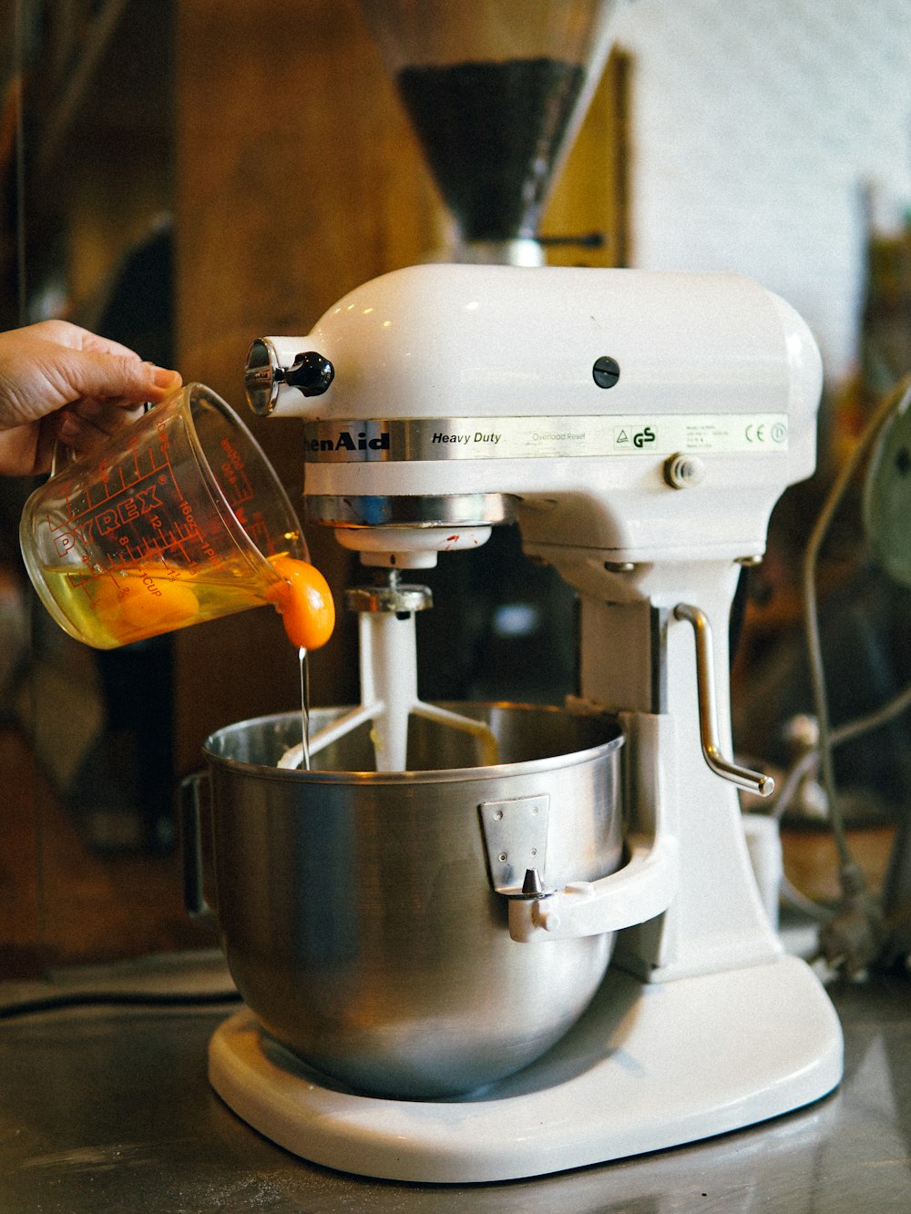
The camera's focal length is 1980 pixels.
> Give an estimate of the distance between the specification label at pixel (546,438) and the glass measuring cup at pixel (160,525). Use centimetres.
17.7
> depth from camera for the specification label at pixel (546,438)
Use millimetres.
895
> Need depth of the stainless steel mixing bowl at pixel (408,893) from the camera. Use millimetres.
850
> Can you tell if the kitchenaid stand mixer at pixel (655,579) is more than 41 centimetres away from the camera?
Yes.
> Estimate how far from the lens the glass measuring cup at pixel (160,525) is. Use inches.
34.7
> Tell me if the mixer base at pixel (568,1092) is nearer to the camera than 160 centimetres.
Yes.
